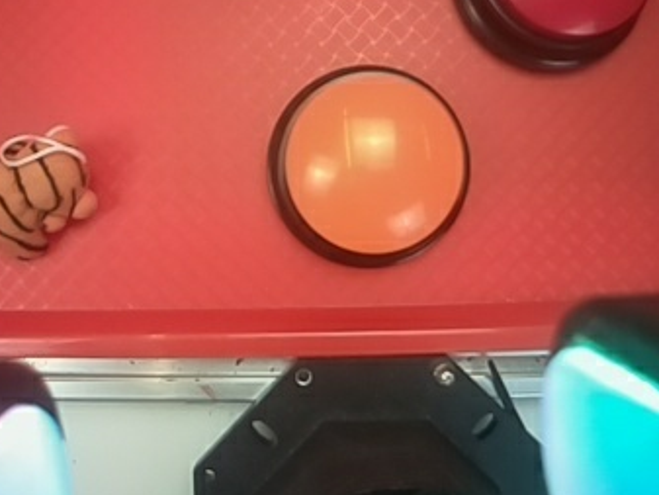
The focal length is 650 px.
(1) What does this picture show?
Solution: It shows a red surface seen from above with round, black-rimmed push buttons and a small striped toy on it.
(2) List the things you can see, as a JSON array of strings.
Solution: ["orange round button", "red round button", "striped toy", "red surface", "metal rail", "black bracket", "gripper fingers"]
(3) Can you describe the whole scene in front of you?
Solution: You are looking down at a shiny red surface holding an orange button in the middle, part of a red button at the top right, and a small orange-brown toy with dark stripes on the left. Below the surface's edge are a silver metal rail and a black bracket with holes in it. Parts of your gripper, with a pale blue-green glow, show at the lower left and lower right corners.
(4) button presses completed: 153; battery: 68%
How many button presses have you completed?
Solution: I have completed 153 button presses.
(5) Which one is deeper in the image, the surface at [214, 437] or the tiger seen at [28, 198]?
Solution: surface at [214, 437]
